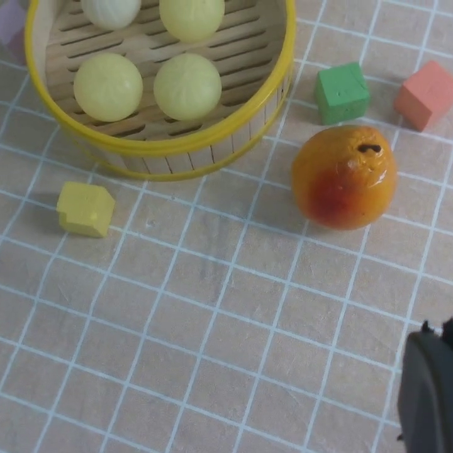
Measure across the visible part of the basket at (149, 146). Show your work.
True size ≈ 21.4 cm
Edges: (36, 90), (289, 90)
Size in pixels = 289 - 36 = 253 px
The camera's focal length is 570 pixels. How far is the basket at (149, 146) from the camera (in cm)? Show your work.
Depth = focal length × true size / size in pixels = 570 × 21.4 / 253 = 48.2 cm
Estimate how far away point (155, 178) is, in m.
0.502
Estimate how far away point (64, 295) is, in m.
0.491
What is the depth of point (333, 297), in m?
0.468
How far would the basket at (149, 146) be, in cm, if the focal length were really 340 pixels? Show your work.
Depth = focal length × true size / size in pixels = 340 × 21.4 / 253 = 28.8 cm
